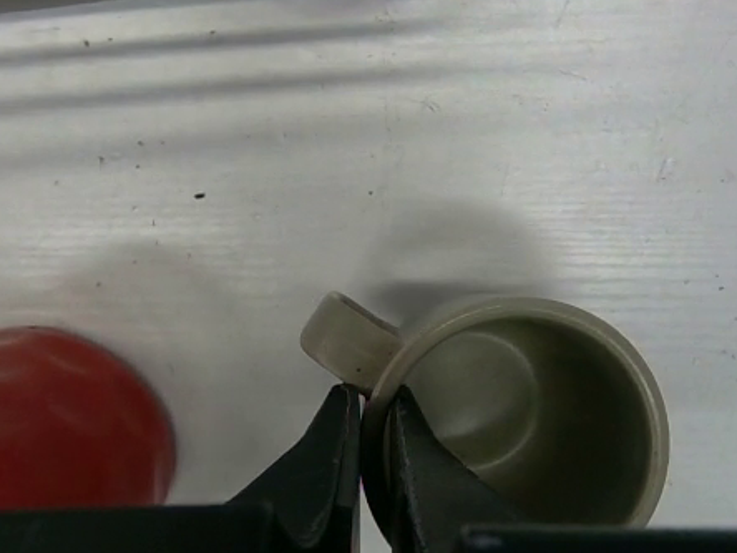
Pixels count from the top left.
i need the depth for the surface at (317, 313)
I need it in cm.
Approx. 14.2 cm

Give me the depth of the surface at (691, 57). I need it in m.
Approx. 0.165 m

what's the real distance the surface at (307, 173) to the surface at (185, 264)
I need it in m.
Approx. 0.045 m

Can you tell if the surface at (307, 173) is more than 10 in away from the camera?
No

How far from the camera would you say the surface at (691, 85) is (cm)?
Approx. 16.7 cm

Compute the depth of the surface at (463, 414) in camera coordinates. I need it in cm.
Approx. 17.2 cm

